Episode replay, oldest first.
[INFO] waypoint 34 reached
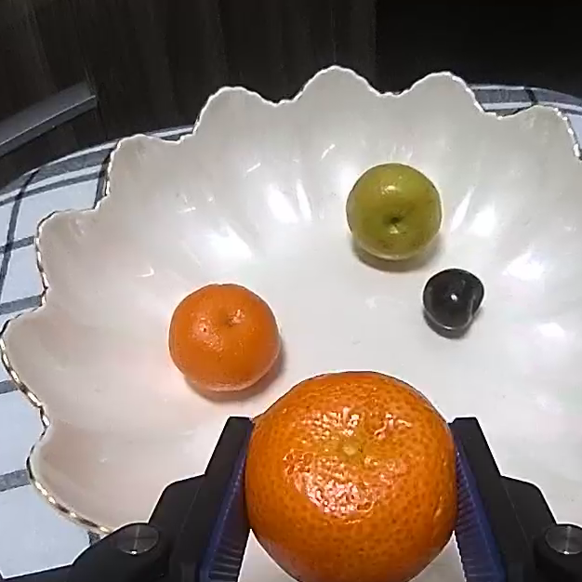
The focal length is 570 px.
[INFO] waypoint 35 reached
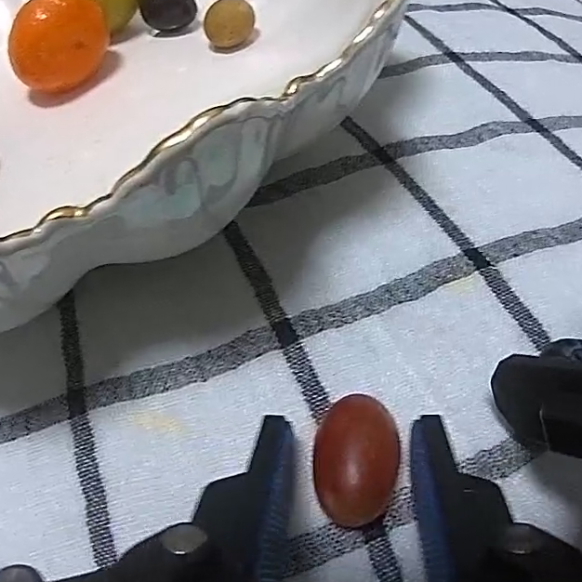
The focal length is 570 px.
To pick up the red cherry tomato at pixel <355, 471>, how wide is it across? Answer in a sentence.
The true width of the red cherry tomato at pixel <355, 471> is 2 centimeters.
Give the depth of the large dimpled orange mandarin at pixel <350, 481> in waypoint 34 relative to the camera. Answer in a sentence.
The large dimpled orange mandarin at pixel <350, 481> in waypoint 34 has a depth from the camera of 9 centimeters.
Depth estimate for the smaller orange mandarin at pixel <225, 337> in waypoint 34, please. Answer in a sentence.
The depth of the smaller orange mandarin at pixel <225, 337> in waypoint 34 is 22 centimeters.
